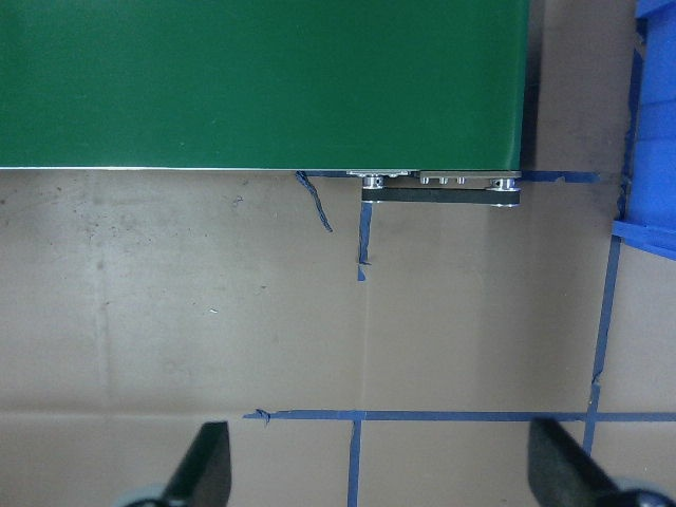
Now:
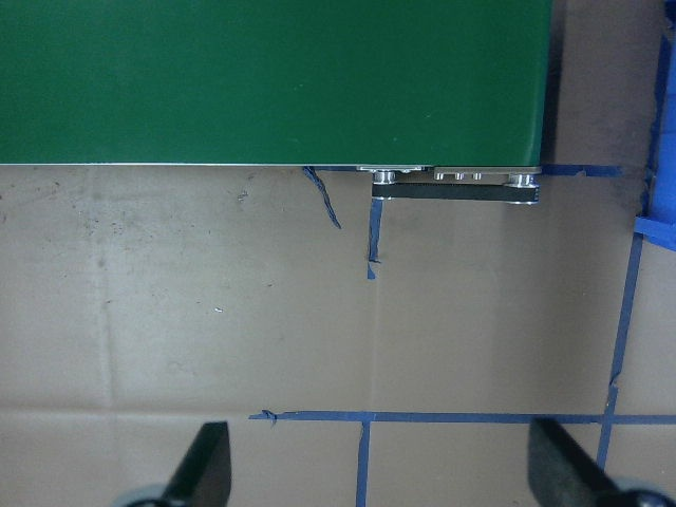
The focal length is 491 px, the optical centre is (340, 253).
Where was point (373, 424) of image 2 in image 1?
[364, 422]
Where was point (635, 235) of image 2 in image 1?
[613, 237]
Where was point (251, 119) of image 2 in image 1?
[247, 126]
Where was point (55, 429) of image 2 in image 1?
[52, 429]
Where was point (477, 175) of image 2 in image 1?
[461, 180]
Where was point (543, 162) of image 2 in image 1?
[524, 168]
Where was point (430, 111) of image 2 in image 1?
[416, 119]
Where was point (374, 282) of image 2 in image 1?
[364, 284]
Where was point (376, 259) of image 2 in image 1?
[366, 261]
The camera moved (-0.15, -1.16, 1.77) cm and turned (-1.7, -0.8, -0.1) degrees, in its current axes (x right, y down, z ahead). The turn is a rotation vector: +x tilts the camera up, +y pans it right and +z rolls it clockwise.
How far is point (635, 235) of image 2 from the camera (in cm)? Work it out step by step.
In image 1: (613, 237)
Lens distortion: small
Without the rotation = (613, 237) rotated by (1.7, 0.8, 0.1) degrees = (622, 223)
Disparity in x = 622 - 635 = -13 px
Pixels from centre = 622 - 340 = 282 px
Depth = (focal length * move right - pixels from centre * move ahead) / disparity = (491 * (-0.15) - 282 * 1.77) / (-13) = (-73.65 - 499.14) / (-13) = -572.79 / (-13) = 44.1 cm
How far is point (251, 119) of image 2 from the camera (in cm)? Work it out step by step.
In image 1: (247, 126)
Lens distortion: small
Without the rotation = (247, 126) rotated by (1.7, 0.8, 0.1) degrees = (254, 111)
Disparity in y = 111 - 119 = -8 px, too small to triangulate
Depth by eye ≈ 35.0 cm
